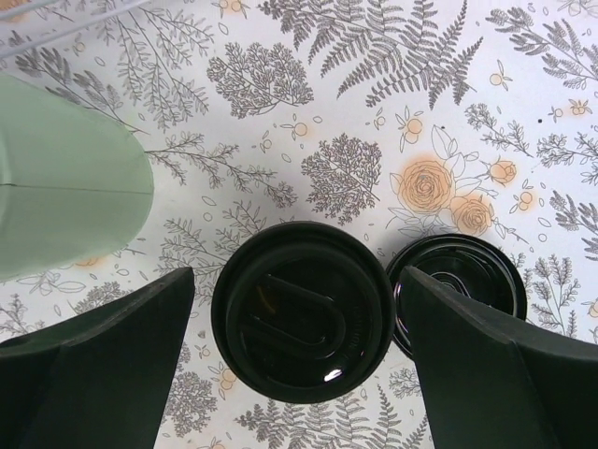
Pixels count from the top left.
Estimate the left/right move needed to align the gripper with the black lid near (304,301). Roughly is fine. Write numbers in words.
Right by three millimetres
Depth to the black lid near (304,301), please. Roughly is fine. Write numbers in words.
One hundred sixty-four millimetres
